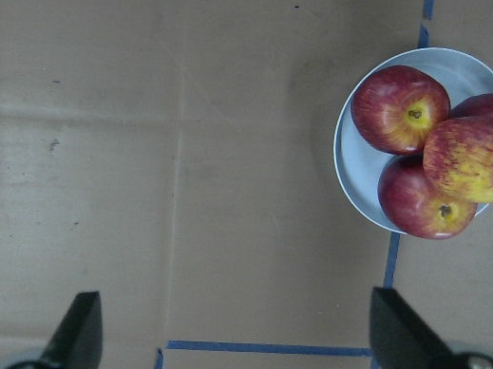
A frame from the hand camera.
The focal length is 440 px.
how far is the plate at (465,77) off the gripper centerline, left or right (cm)?
Roughly 24.4cm right for the plate.
What's the left-right, up-down, front-back correction to get the jaws on the darker apple at (400,102) (cm)?
15.1cm right, 6.9cm up and 21.4cm forward to get there.
How far is the plate displaced vertically from the end effector's aim, in the end effector frame (cm)?
It's 9.3cm up.
How much reach is still needed along the approach axis to get level with the plate (cm)?
That'd be 28.2cm.
